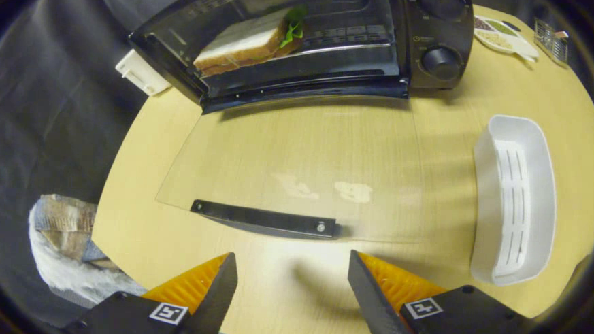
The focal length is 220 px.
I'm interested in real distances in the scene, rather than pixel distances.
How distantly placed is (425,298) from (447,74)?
0.622ft

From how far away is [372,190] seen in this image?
19.4 centimetres

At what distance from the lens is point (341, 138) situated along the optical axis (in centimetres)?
22.5

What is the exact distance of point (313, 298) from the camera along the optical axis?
170mm

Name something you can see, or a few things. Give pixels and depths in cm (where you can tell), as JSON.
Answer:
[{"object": "white tray", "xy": [515, 198]}, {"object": "light wooden table", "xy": [275, 318], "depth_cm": 17.1}, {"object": "toaster oven", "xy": [316, 17]}, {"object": "sandwich", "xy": [251, 43], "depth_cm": 18.1}]

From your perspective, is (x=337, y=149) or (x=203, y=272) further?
(x=337, y=149)

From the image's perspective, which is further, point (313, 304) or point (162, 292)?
point (313, 304)

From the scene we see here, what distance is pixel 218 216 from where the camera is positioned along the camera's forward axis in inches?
8.21

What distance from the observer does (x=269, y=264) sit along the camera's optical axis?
19.7cm

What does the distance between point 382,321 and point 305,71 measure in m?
0.249

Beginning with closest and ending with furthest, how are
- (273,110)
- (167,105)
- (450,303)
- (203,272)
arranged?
1. (450,303)
2. (203,272)
3. (273,110)
4. (167,105)

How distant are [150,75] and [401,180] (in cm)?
55.9

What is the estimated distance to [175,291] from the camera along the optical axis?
81 mm

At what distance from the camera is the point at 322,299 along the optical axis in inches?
6.56

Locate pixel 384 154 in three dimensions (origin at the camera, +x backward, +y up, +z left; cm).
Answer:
(-20.2, 1.4, -8.4)

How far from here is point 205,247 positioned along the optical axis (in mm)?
229

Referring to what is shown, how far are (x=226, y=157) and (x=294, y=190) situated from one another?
109 millimetres

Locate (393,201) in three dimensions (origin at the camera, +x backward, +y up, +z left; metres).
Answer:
(-0.184, -0.034, -0.086)
